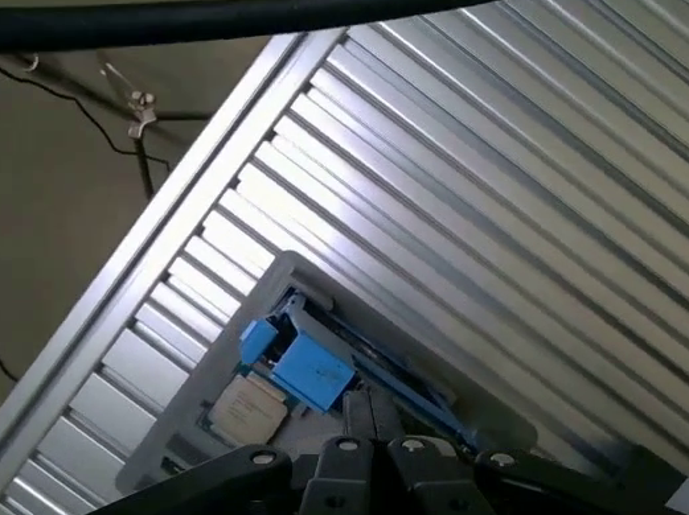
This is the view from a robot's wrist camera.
1. How much farther away does the spot at (619, 369) sit than the spot at (307, 394)?
1. 0.253 m 2. 0.169 m
2
2. The spot at (426, 64) or the spot at (15, 94), farther from camera?
1. the spot at (15, 94) 2. the spot at (426, 64)
1
3. I want to know how far the spot at (361, 292) is from the camera.
1. 0.672 m 2. 1.274 m 3. 0.187 m 4. 0.354 m
4
4. What is the distance between the camera and the spot at (458, 34)?
1. 0.160 m 2. 0.351 m
2
5. How far does the spot at (458, 34) sit from the spot at (619, 369)?
1. 0.459 m 2. 0.831 m 3. 0.253 m
3
6. Is the spot at (537, 24) less than 0.79 m from the camera?
1. Yes 2. No
1
